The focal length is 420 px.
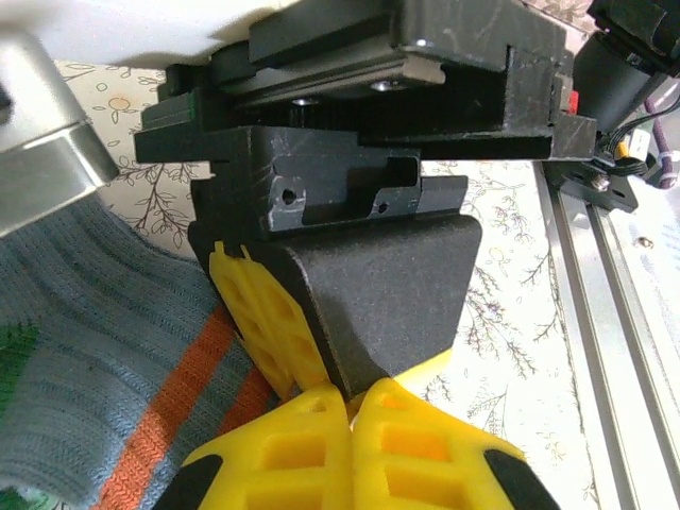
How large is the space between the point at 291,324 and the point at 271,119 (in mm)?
42

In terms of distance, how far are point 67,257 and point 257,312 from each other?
0.07 m

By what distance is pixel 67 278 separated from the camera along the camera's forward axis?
4.85 inches

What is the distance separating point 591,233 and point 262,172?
263mm

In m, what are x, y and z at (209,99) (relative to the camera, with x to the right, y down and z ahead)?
(-0.027, -0.031, 0.083)

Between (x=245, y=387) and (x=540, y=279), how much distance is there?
0.17m

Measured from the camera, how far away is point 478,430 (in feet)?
0.23

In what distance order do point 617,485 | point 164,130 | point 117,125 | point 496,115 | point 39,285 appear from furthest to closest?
point 117,125 > point 617,485 > point 39,285 > point 164,130 > point 496,115

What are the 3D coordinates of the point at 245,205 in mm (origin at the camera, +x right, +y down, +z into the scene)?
(-18, -9, 75)

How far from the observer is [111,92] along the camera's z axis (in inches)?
7.75

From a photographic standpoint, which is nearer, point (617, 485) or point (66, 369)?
point (66, 369)

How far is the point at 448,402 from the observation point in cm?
15.9

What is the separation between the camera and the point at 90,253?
13.0cm

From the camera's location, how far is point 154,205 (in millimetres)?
167

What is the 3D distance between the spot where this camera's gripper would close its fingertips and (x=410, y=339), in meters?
0.02

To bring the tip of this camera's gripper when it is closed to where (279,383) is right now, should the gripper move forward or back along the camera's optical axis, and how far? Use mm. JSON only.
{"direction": "forward", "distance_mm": 23}

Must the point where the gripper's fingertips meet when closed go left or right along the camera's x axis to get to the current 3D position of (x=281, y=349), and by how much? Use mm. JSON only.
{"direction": "left", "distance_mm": 17}

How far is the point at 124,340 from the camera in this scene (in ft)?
0.38

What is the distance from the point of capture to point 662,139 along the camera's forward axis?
38.4 cm

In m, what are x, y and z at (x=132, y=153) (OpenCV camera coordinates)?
(-0.092, -0.045, 0.180)

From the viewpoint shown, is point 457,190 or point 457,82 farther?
point 457,190

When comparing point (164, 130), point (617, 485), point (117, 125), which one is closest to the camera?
point (164, 130)

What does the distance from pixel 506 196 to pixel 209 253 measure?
20.9 cm

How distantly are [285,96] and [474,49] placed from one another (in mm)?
32

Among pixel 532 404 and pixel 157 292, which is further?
pixel 532 404

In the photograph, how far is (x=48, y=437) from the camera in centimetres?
9.0

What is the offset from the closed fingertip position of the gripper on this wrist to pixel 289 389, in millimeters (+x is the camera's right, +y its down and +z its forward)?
(-16, 2, 18)
